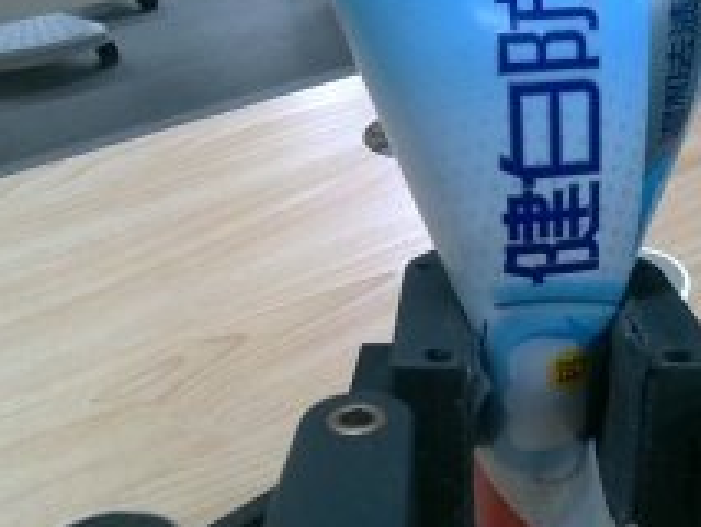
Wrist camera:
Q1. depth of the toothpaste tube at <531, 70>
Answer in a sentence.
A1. I'd estimate 3 inches.

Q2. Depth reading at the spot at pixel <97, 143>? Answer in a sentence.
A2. I'd say 65 inches.

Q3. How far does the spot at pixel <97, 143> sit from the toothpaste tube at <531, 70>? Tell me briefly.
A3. Somewhere around 67 inches.

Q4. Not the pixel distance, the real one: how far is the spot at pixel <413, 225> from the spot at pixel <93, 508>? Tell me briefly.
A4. Around 7 inches, point to point.

